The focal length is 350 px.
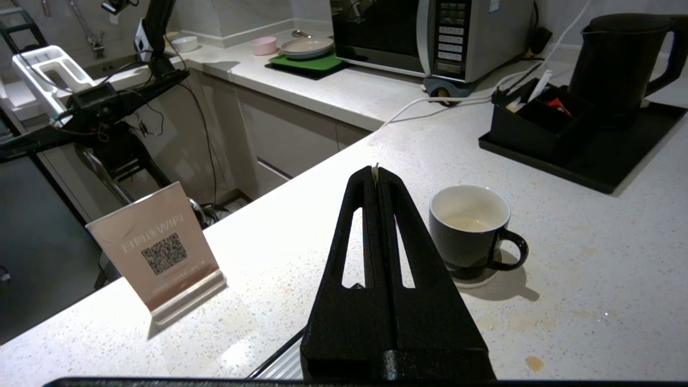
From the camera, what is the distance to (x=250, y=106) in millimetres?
1335

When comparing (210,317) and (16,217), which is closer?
(210,317)

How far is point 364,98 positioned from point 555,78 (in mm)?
500

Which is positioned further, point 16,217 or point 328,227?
point 16,217

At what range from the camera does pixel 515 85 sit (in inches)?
33.48

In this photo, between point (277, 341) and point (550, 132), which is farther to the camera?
point (550, 132)

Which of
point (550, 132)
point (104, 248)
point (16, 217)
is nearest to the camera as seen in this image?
point (104, 248)

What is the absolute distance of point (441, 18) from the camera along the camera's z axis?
2.700 ft

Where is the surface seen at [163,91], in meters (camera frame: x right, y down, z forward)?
(-0.713, -0.430, 1.369)

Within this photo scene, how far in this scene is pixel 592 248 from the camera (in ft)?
1.539

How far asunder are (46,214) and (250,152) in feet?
2.836

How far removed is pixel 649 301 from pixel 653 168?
29.9 cm

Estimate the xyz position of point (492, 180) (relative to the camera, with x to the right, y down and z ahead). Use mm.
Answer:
(255, -35, 608)

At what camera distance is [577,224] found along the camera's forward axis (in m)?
0.505

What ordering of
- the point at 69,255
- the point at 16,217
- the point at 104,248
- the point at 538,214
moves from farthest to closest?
the point at 69,255
the point at 16,217
the point at 538,214
the point at 104,248

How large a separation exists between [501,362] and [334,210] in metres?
0.322

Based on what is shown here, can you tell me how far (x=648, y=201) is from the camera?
1.721ft

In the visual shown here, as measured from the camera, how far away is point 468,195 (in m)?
0.445

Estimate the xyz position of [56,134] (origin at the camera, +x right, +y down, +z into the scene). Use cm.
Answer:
(-89.6, -20.4, 107.5)

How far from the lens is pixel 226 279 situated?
19.39 inches

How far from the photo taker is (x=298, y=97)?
103.7 cm

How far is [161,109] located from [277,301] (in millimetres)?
1383

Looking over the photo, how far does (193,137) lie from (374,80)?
3.423 feet
